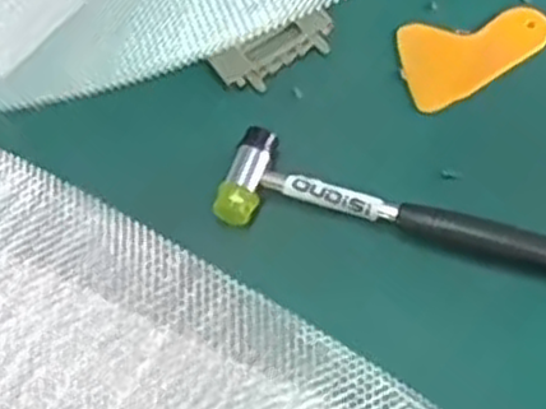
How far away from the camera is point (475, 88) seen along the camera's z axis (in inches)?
24.02

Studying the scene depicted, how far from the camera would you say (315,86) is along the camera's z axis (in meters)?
0.625

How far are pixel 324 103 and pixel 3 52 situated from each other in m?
0.224

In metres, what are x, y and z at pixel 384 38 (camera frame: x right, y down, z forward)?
(0.076, -0.113, 0.636)

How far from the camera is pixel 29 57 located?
2.177ft

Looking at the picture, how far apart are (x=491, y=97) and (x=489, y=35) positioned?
47mm

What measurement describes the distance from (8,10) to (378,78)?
10.04 inches

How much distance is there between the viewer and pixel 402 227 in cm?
56.0

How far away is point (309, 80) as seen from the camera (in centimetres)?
62.7

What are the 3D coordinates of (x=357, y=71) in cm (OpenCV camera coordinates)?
(5.7, -8.9, 62.7)

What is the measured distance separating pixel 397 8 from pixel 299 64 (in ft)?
0.263

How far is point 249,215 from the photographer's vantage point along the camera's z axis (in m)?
0.580

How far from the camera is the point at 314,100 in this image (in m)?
0.621

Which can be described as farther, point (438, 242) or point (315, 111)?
point (315, 111)

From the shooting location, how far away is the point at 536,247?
1.748ft

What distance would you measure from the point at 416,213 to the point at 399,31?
0.147m

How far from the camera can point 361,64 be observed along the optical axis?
62.9cm

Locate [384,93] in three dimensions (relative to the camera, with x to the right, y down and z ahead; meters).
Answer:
(0.074, -0.074, 0.618)

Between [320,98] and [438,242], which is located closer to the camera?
[438,242]
